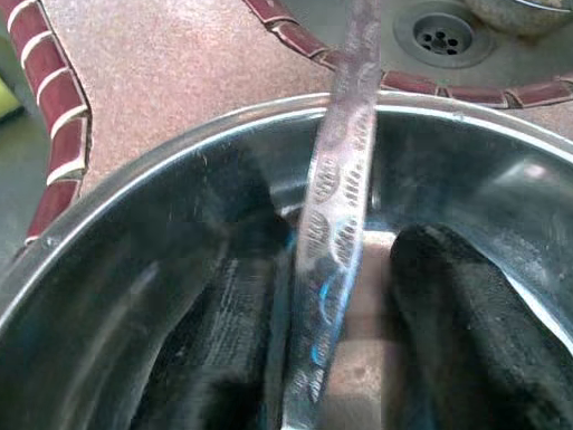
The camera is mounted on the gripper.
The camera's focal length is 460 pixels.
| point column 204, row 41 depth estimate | 147 millimetres |
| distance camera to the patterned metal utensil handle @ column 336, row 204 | 90 millimetres |
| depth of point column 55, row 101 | 143 millimetres |
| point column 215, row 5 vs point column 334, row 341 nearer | Point column 334, row 341 |
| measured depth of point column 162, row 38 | 149 millimetres |
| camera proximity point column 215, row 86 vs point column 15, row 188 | Point column 215, row 86 |
